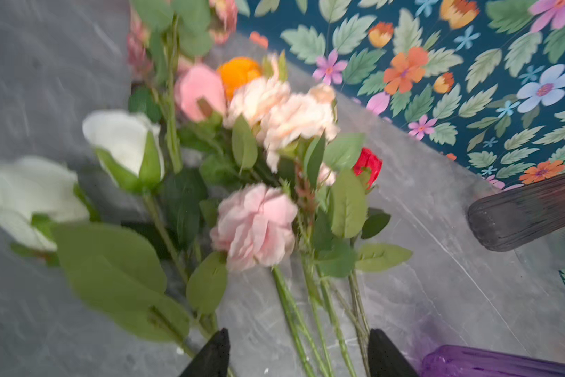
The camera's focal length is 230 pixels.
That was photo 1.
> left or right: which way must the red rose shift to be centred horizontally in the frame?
Left.
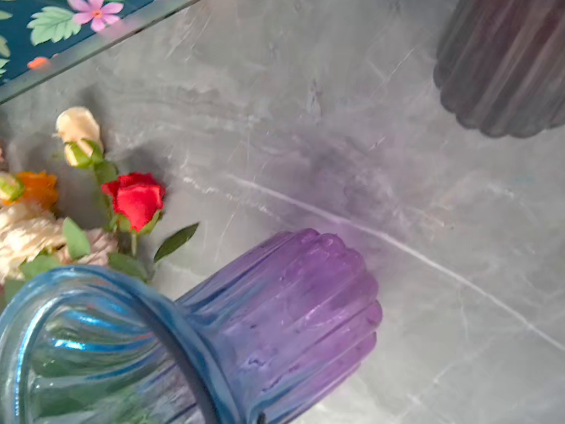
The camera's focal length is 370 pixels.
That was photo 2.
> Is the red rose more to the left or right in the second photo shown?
Left.
